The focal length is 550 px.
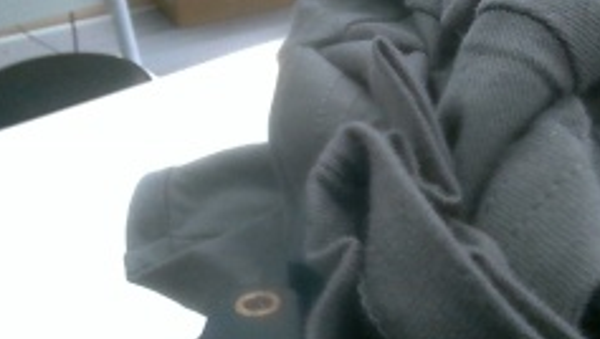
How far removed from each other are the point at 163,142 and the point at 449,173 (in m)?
0.307

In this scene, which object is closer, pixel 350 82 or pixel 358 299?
pixel 358 299

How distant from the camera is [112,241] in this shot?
29.3cm

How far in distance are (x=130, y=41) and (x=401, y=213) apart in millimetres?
1808

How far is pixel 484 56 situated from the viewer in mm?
87

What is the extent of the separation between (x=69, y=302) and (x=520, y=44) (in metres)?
0.240

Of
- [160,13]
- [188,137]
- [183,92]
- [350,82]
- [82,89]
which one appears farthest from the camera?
[160,13]

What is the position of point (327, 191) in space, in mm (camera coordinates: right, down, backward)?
(5, 4, -89)

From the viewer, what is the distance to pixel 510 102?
0.083m

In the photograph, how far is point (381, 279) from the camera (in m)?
0.075

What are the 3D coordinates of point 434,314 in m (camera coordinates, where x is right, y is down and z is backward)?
(0.017, 0.019, -0.069)

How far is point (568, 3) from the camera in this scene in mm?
83

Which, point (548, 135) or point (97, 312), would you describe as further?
point (97, 312)

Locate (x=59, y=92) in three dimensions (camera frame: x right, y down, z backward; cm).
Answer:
(-38.3, -12.3, -93.6)

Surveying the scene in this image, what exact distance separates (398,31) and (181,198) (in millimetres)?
67

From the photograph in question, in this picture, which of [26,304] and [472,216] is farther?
[26,304]

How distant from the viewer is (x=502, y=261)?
0.244 ft

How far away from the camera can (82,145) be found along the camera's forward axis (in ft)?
1.222

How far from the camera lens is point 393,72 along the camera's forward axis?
0.095m

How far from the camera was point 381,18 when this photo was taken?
12.6cm

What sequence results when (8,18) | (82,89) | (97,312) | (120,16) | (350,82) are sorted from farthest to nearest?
(120,16)
(8,18)
(82,89)
(97,312)
(350,82)

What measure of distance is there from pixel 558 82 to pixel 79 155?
332 millimetres

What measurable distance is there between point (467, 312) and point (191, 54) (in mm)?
2108
